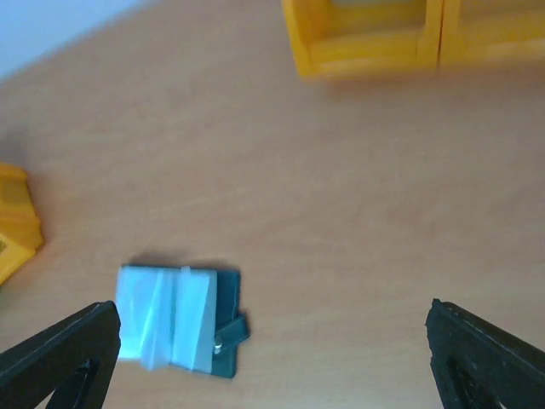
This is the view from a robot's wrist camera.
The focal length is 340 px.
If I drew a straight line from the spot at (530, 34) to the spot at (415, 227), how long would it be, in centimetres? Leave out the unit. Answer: 15.8
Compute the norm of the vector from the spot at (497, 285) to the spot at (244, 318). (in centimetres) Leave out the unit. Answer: 21.5
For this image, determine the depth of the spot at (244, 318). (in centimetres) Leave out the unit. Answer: 32.5
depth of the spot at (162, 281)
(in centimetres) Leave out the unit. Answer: 35.8
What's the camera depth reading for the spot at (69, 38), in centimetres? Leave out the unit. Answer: 53.1
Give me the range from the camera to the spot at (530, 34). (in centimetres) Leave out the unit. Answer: 23.3
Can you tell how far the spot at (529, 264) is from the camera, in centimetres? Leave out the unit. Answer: 23.8
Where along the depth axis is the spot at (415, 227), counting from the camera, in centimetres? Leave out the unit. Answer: 27.4
